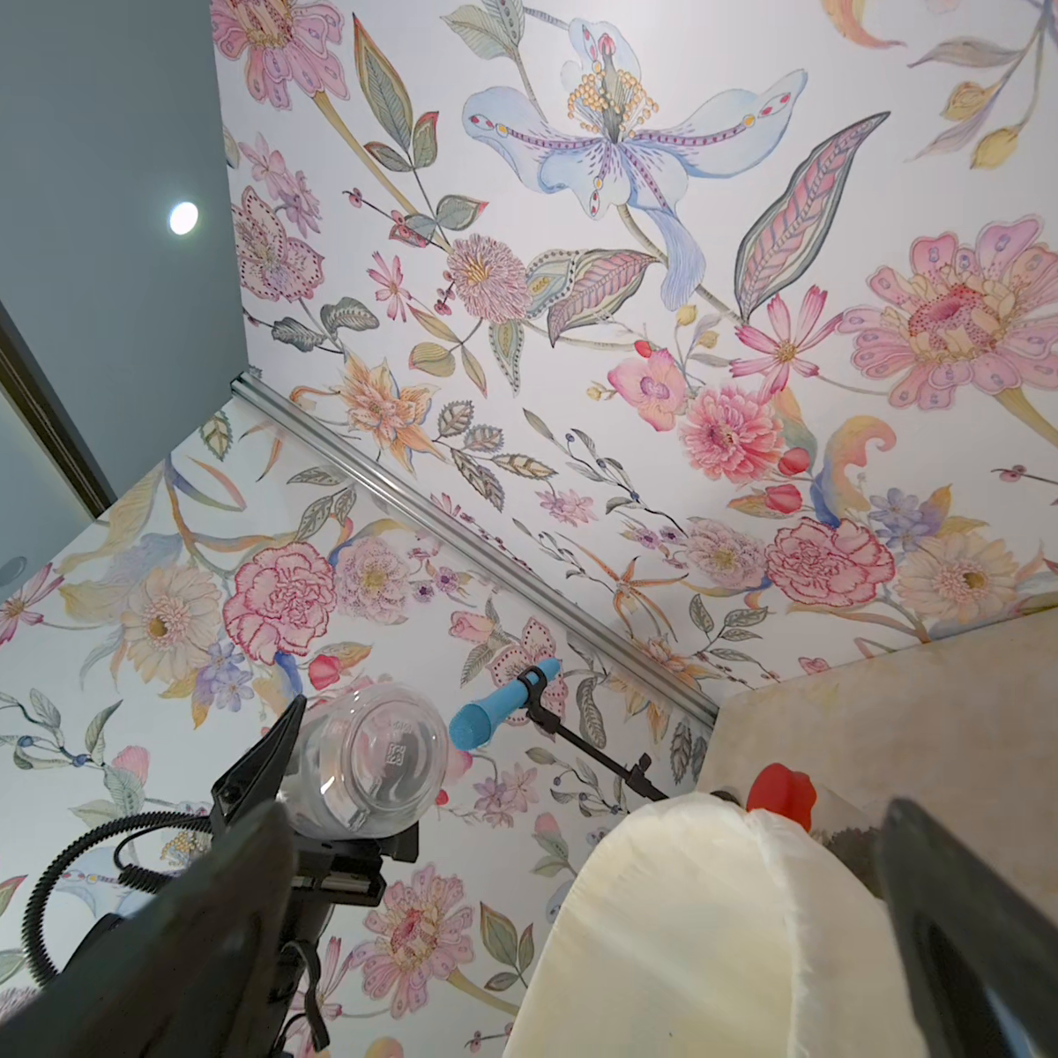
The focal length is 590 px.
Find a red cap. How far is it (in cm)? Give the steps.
Location: (783, 791)
Edges: (753, 783), (814, 805)
Span in pixels = sqrt((814 - 753)^2 + (805 - 783)^2) = 65 px
Actual span ≈ 5.8 cm
Distance from the camera = focal length * actual span / span in pixels = 590 * 5.8 / 65 = 52.6 cm
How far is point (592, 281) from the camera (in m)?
0.55
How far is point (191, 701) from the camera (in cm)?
78.6
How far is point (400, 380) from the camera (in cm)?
79.7
